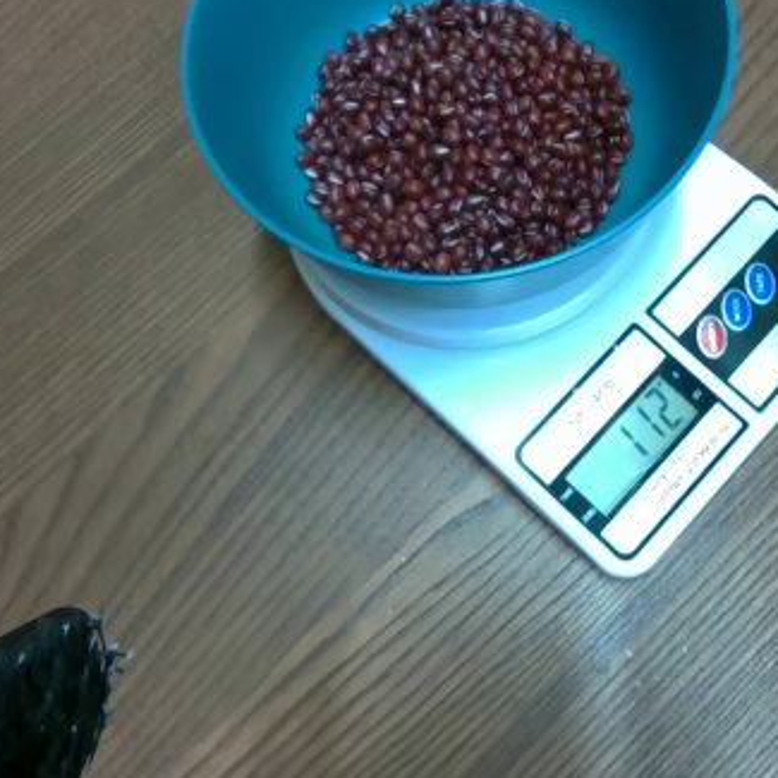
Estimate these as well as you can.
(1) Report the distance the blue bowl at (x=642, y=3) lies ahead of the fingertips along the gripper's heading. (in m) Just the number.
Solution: 0.233
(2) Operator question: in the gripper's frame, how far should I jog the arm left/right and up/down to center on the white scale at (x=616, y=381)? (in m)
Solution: 0.047 to the right / 0.052 down
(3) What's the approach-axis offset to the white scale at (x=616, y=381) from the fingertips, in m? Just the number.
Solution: 0.182
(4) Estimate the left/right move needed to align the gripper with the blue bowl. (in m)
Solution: 0.056 to the right
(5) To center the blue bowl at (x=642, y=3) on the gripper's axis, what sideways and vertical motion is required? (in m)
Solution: 0.056 to the right / 0.071 up
